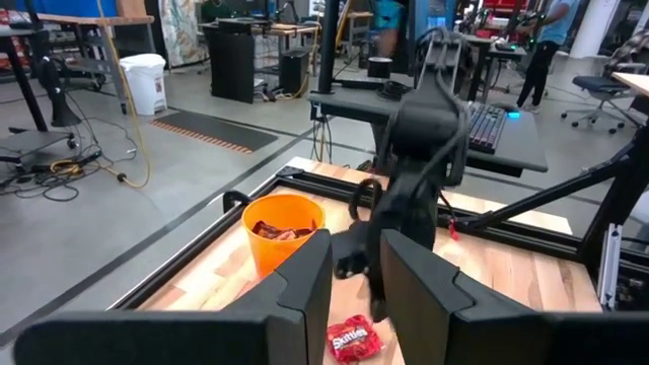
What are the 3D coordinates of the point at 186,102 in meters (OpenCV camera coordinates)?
(-1.873, -1.096, 4.333)

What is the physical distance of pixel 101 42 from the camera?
3.791m

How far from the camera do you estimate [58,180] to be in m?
2.493

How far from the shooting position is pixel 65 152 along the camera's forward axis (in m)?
2.826

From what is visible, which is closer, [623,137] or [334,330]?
[334,330]

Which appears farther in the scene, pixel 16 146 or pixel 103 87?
pixel 103 87

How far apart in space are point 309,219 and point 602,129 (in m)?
4.926

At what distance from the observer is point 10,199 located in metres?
2.259

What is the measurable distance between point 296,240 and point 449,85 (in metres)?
0.316

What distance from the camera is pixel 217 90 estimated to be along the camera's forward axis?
454.9 centimetres

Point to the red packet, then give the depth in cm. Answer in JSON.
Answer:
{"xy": [355, 340], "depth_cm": 48.5}

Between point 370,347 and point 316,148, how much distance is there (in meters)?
1.042

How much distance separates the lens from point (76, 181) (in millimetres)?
2510

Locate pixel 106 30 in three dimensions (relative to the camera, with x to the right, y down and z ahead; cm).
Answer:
(-231.8, -162.6, 341.5)

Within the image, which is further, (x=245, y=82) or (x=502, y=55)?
(x=245, y=82)

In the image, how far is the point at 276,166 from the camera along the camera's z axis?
288.4 cm

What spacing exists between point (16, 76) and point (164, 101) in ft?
5.154

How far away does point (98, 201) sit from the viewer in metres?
2.298
